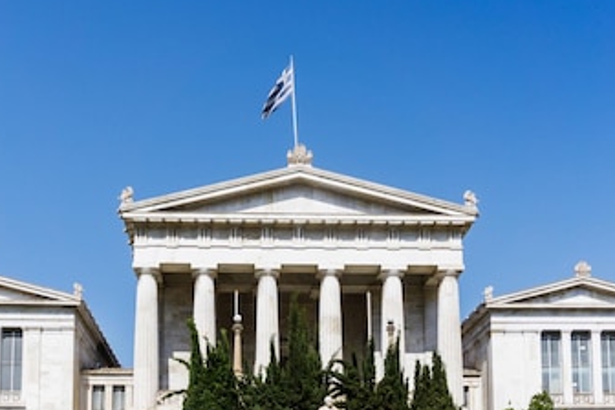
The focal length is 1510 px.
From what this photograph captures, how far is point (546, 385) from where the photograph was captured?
75583 millimetres

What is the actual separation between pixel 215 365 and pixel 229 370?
1.73 feet

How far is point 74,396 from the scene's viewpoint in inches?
2929

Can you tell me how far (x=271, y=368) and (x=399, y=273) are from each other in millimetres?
23677

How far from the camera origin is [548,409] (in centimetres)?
7016

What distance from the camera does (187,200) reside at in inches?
2768

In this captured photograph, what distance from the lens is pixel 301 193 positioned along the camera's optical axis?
71271 millimetres

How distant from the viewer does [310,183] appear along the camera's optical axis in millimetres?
71005

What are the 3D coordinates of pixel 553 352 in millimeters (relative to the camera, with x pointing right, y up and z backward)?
(12372, -7403, -76093)

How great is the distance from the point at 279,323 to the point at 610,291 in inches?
670

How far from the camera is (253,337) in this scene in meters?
75.8

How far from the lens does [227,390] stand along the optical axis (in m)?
47.4

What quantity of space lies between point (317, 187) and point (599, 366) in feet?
57.2

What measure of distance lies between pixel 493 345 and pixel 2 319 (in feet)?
79.4

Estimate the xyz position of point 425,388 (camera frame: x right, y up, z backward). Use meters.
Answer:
(3.85, -5.99, -49.39)

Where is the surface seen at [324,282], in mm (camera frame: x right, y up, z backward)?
(814, -3638, -70775)

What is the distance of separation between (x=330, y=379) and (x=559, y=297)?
30.0 metres

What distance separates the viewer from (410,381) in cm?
6758
